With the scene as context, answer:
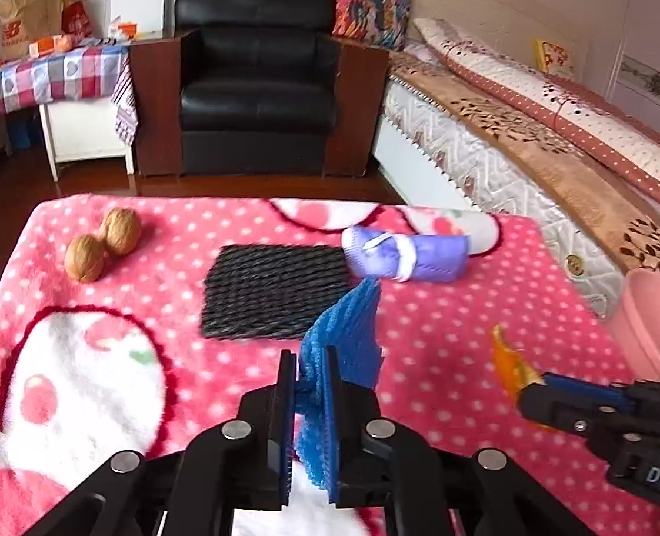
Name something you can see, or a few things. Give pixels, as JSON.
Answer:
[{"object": "blue foam net", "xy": [342, 338]}]

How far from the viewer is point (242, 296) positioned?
22.3 cm

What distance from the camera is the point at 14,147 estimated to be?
1319 millimetres

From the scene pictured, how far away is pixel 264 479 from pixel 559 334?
0.964 feet

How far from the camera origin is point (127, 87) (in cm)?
97.1

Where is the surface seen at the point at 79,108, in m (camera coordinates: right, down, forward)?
(-0.927, -0.600, 1.017)

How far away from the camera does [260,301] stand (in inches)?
8.74

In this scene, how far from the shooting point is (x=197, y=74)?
1.204m

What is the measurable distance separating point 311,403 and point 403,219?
0.248 m

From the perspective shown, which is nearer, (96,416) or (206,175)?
(96,416)

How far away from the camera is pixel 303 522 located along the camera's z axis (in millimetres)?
140

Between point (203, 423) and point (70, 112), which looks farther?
point (70, 112)

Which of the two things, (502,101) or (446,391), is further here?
(502,101)

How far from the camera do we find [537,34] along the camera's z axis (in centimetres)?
165.7

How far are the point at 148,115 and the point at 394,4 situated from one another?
122.9 centimetres

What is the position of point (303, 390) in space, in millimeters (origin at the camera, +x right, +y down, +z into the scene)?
(-8, 41, 115)

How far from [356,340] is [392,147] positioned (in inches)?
48.92

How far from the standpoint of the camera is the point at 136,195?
1.172 metres
